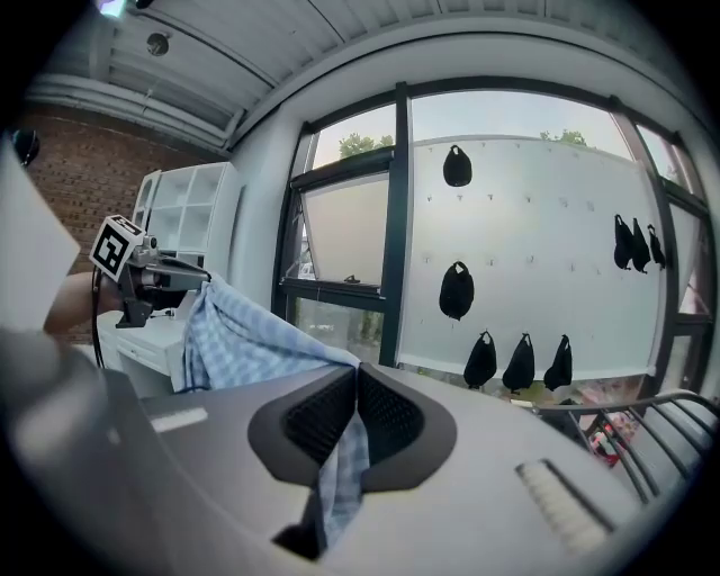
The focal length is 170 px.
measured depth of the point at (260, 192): 1019 millimeters
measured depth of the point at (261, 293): 1131 millimeters
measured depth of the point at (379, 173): 941 millimeters
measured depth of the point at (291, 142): 1140 millimeters
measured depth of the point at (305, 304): 1279 millimeters
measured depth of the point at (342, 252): 1072 millimeters
